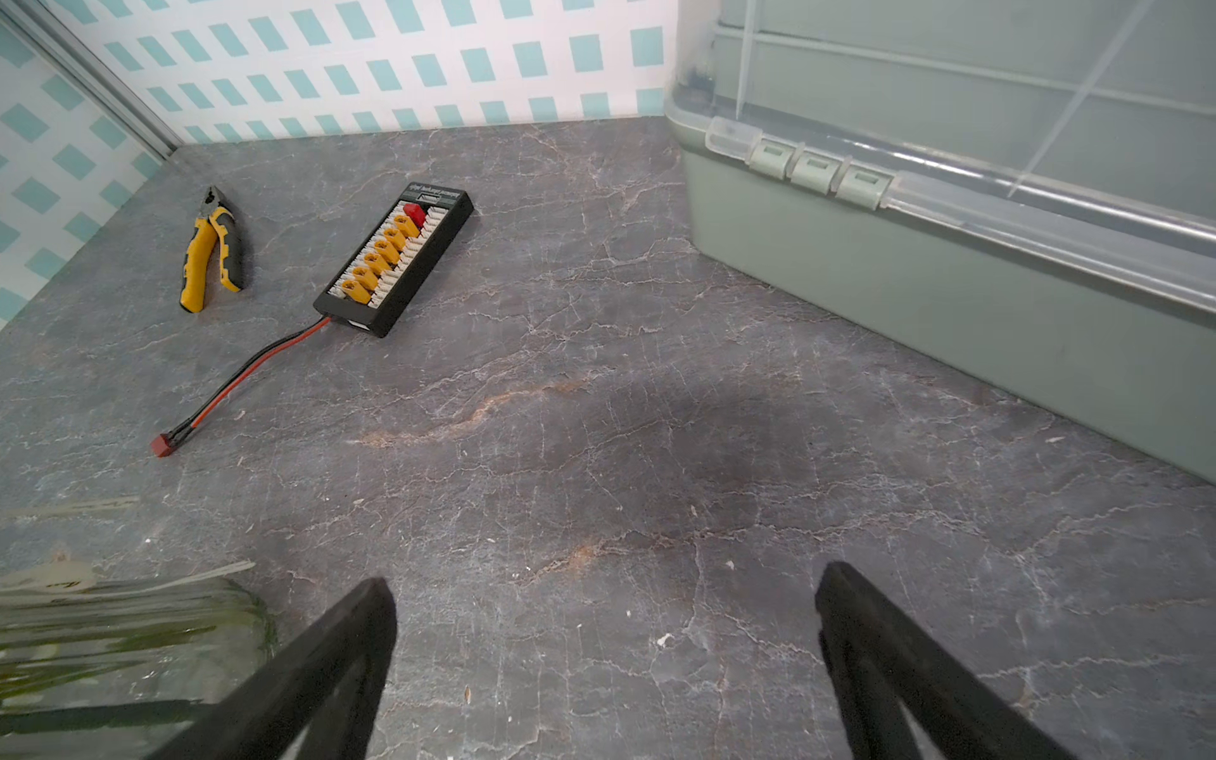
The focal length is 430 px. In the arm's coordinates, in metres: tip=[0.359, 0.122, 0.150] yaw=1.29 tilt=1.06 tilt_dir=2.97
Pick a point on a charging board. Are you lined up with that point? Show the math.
Charging board: pixel (394, 261)
Spot straight below the gripper: (653, 645)
Gap right in the picture ≈ -0.201 m
Gap up in the picture ≈ 0.261 m
Picture right, in the arm's axes = (cos(yaw), sin(yaw)) = (cos(1.29), sin(1.29)) = (0.277, 0.961)
Picture up, in the arm's axes = (-sin(yaw), cos(yaw)) = (-0.961, 0.277)
Move = gap right × picture right + gap up × picture up = -0.201 × (0.277, 0.961) + 0.261 × (-0.961, 0.277) = (-0.306, -0.121) m
Target = tip + move = (0.359, 0.122) + (-0.306, -0.121) = (0.053, 0.001) m
Length of the move = √((-0.306)² + (-0.121)²) = 0.329 m
Lined up (within 0.02 m)? 0.329 ≥ 0.02, so no
